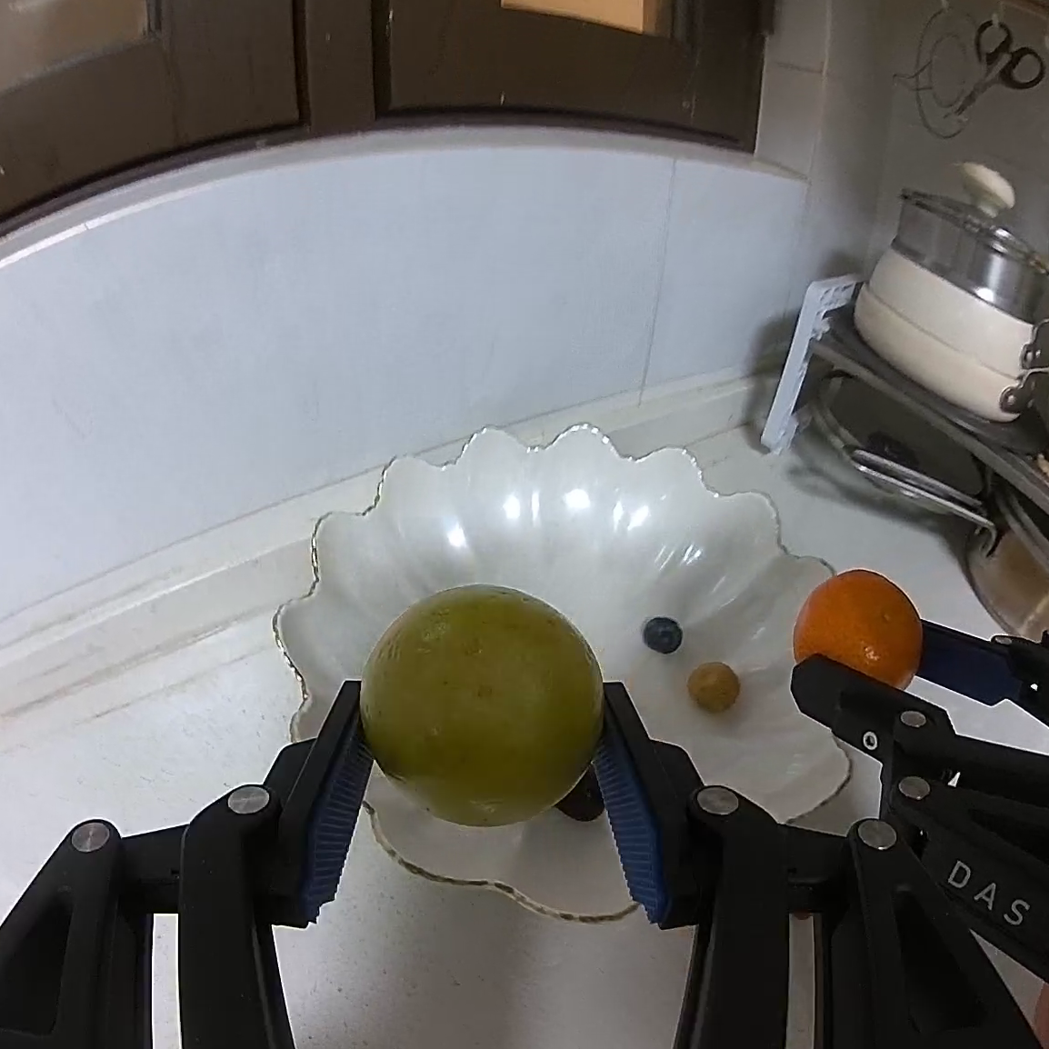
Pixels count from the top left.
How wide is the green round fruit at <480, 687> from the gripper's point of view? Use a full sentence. The true width of the green round fruit at <480, 687> is 44 millimeters.
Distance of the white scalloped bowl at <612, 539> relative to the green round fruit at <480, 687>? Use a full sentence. The distance from the green round fruit at <480, 687> to the white scalloped bowl at <612, 539> is 279 millimeters.
